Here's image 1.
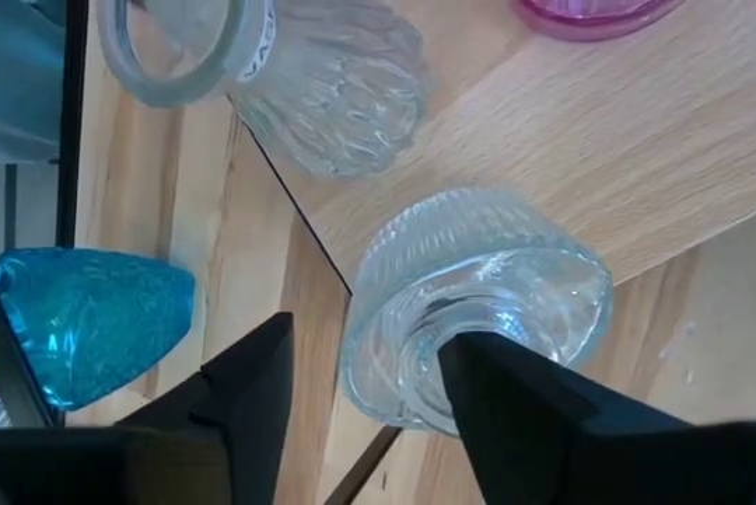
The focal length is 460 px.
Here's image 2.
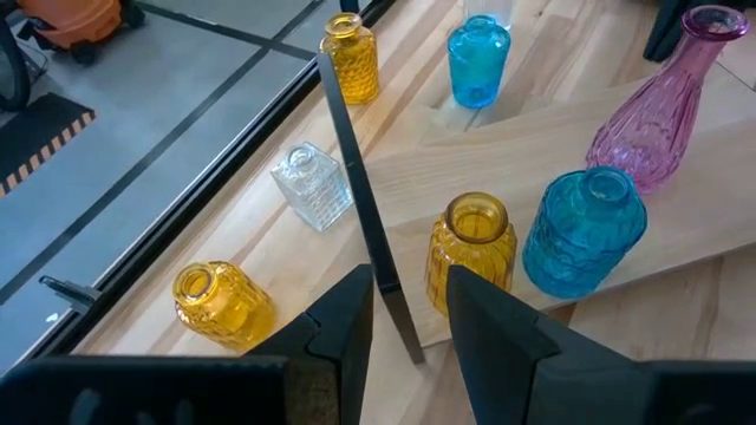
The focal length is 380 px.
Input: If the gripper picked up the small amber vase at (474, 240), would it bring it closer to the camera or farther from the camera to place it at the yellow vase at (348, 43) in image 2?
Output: farther
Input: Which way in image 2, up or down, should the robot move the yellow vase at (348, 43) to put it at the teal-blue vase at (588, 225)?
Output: down
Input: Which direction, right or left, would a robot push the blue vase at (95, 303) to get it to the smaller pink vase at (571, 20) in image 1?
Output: right
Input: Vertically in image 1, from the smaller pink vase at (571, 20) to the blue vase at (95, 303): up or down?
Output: down
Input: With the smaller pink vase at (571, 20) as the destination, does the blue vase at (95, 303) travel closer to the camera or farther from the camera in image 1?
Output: closer
